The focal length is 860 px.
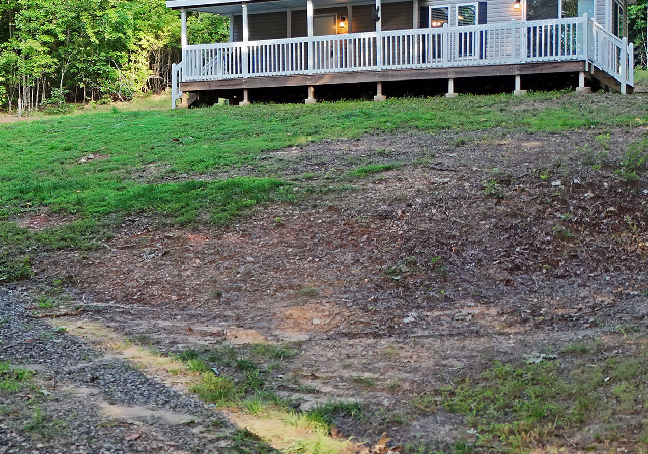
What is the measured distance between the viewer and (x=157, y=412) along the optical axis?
520 centimetres

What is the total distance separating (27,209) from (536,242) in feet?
21.9

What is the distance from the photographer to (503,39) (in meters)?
19.7

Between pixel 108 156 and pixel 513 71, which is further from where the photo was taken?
pixel 513 71

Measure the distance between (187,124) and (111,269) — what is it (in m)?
9.26

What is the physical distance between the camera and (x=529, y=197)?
10528 millimetres

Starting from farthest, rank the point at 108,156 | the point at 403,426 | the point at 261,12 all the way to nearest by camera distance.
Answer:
the point at 261,12
the point at 108,156
the point at 403,426

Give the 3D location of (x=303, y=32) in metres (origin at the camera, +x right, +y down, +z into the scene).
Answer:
(-0.65, -5.72, 25.13)

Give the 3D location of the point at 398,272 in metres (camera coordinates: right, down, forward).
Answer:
(0.71, 0.44, 8.78)

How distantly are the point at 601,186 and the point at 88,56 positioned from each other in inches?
927

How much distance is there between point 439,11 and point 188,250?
17107mm

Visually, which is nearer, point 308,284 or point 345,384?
point 345,384

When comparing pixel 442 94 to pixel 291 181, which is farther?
pixel 442 94

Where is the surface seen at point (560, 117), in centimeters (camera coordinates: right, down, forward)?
(394, -189, 1514)

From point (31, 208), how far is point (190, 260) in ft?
11.3

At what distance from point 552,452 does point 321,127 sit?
1215 centimetres

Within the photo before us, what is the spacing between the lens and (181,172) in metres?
13.0

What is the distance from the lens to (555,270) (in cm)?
880

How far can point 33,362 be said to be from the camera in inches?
242

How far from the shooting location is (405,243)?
31.0 ft

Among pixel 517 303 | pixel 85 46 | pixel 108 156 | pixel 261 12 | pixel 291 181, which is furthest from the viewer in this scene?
pixel 85 46

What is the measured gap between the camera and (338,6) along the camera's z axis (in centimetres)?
2504

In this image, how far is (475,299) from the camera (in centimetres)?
810
